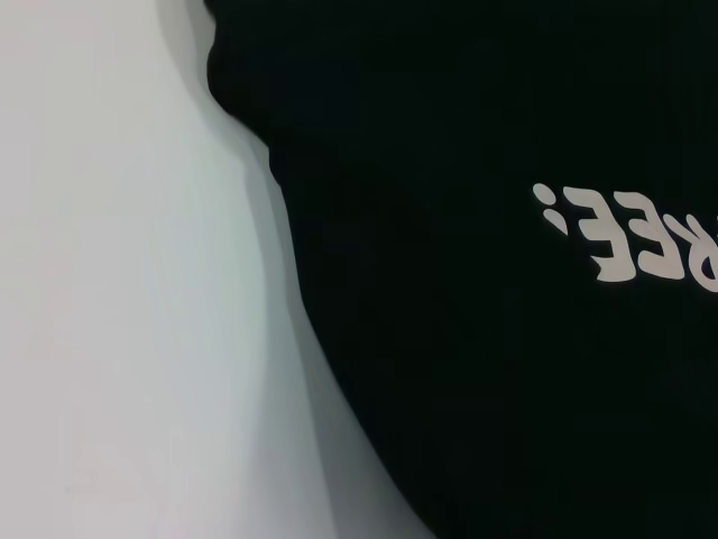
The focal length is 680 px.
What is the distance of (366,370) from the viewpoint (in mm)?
237

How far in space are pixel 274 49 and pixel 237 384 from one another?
0.479 ft

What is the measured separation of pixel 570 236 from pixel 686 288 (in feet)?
0.26

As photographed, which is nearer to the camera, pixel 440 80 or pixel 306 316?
pixel 306 316

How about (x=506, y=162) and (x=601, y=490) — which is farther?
(x=506, y=162)

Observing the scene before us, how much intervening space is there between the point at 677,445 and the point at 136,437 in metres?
0.23

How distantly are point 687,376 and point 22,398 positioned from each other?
284 millimetres

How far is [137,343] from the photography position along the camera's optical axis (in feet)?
0.69

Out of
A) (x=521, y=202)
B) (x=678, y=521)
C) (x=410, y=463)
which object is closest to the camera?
(x=410, y=463)

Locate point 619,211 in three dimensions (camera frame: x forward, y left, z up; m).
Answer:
(0.366, -0.142, 0.033)

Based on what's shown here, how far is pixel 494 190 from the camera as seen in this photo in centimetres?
31.9

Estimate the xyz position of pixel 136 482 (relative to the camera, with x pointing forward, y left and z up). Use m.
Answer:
(0.192, 0.060, -0.058)

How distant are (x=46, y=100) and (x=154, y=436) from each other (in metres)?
0.12

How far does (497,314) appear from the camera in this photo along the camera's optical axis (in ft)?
0.90

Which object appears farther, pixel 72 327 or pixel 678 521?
pixel 678 521

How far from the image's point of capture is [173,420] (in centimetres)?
20.5

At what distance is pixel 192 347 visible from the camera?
219 mm

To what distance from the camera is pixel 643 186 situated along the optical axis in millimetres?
391

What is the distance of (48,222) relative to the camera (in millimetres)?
216

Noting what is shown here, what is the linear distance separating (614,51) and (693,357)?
8.60 inches

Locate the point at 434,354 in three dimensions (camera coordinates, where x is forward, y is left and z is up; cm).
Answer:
(24.9, -3.0, -2.9)

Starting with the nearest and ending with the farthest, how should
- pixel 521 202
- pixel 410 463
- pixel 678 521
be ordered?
pixel 410 463 < pixel 678 521 < pixel 521 202

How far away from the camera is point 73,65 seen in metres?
0.25
